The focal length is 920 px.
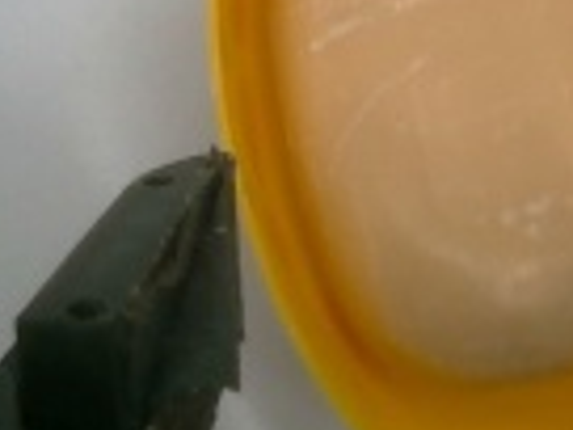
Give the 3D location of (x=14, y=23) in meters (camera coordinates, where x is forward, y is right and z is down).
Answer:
(0.182, -0.051, -0.037)

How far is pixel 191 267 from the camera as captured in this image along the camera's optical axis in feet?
0.270

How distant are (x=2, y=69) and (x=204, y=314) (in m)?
0.113

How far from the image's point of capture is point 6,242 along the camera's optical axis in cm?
17.9

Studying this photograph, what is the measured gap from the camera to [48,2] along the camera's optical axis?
0.182 m

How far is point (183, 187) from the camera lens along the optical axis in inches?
3.47

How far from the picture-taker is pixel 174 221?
0.082 meters

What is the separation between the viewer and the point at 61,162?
18.0 centimetres

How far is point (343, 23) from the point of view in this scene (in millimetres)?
111

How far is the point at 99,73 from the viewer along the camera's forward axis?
0.594ft

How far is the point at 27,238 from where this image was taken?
7.06 inches

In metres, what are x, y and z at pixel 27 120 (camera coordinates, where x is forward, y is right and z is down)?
(0.181, -0.048, -0.018)

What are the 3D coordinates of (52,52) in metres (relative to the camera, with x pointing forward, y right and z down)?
(0.181, -0.044, -0.031)
